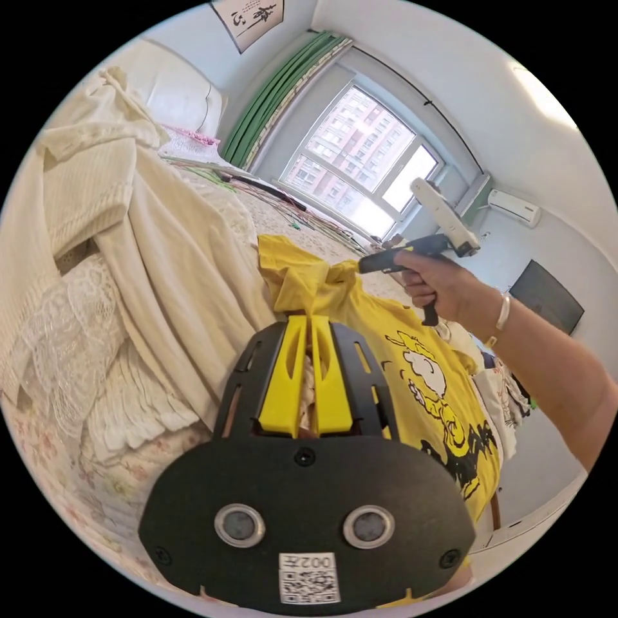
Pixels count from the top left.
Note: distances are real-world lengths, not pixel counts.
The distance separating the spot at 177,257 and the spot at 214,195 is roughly 15.2 cm.
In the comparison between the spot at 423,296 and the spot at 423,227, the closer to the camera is the spot at 423,296.
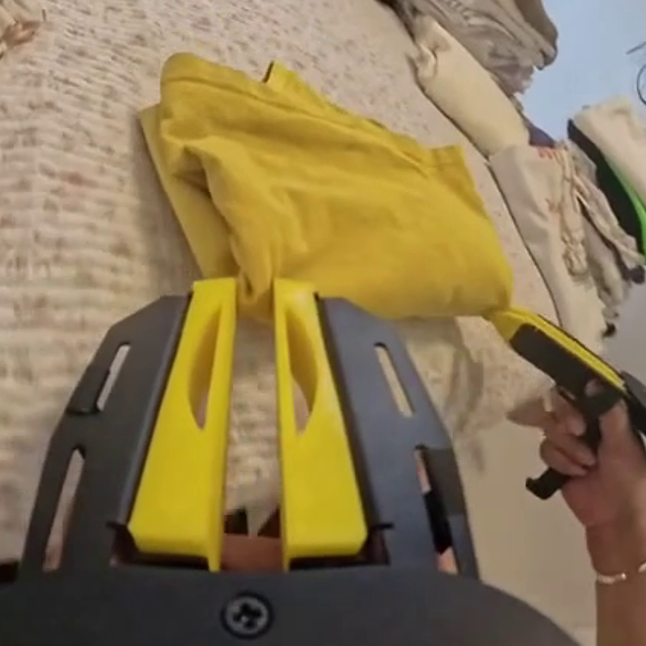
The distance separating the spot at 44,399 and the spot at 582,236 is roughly 83.6 cm.
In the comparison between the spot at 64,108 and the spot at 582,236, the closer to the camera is the spot at 64,108.
